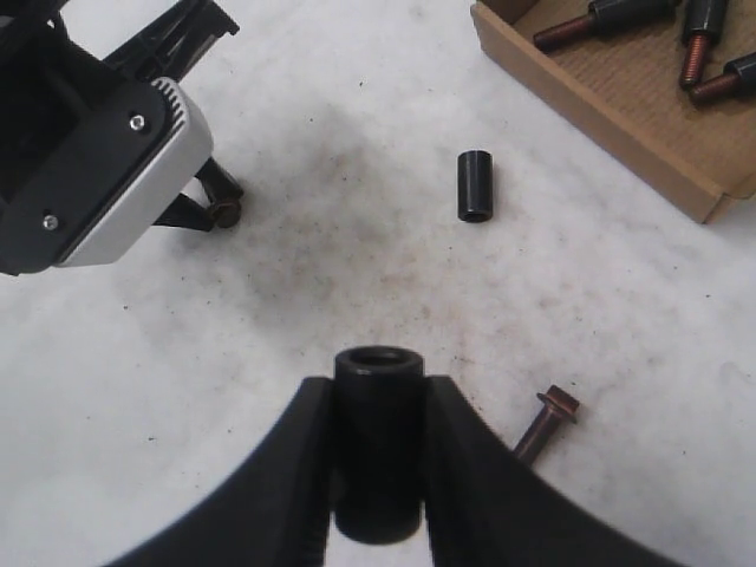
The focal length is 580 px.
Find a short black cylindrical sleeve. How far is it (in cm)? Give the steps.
Location: (378, 473)
Opposite edges: (379, 346), (379, 543)
Size in the image = 543 - 346 = 197 px
Physical size ~ 3.8 cm
Depth = focal length * physical size / size in the image = 580 * 3.8 / 197 = 11.2 cm
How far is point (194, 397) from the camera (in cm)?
31.9
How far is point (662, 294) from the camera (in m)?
0.271
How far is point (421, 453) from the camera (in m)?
0.111
